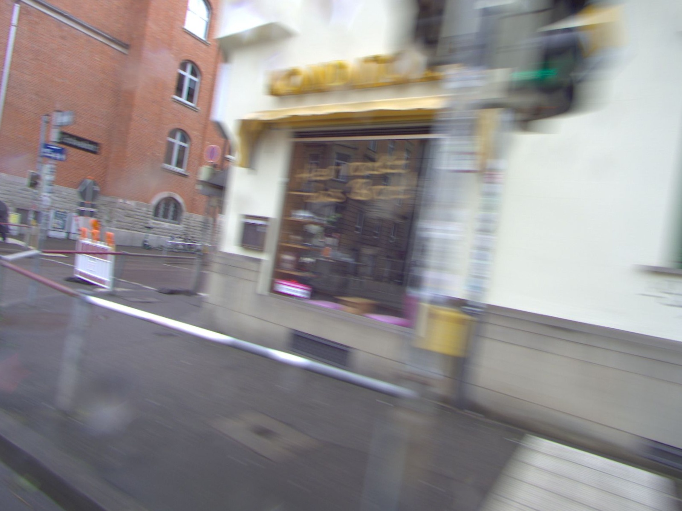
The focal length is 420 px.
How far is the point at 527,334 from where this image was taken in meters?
3.79

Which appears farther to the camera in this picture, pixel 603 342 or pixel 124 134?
pixel 124 134

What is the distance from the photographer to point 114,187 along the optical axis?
2522 centimetres

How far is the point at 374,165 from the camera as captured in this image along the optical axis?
16.5ft

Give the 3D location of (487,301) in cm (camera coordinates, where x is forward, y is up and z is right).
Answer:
(415, -44, 147)

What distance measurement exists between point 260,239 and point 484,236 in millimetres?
3203

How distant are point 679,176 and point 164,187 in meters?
27.5

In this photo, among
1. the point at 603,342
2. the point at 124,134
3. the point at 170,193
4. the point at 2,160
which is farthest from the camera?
the point at 170,193

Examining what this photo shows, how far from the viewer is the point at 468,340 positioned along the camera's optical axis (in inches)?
159

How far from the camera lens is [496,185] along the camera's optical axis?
13.5 feet

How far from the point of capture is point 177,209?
28226mm

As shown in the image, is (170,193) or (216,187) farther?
(170,193)

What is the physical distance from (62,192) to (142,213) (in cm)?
403

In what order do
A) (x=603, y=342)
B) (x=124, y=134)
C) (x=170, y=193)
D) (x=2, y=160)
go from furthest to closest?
(x=170, y=193) > (x=124, y=134) > (x=2, y=160) > (x=603, y=342)

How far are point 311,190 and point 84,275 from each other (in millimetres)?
7655

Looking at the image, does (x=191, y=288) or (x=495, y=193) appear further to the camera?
(x=191, y=288)

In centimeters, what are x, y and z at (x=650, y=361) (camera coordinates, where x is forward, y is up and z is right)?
(325, -82, 247)

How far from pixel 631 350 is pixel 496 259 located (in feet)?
4.45

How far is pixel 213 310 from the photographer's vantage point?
6.34m

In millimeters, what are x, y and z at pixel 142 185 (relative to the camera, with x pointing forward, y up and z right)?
(25689, 4043, -11813)

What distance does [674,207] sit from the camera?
340cm

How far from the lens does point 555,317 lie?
377cm

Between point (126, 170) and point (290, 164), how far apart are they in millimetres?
22566
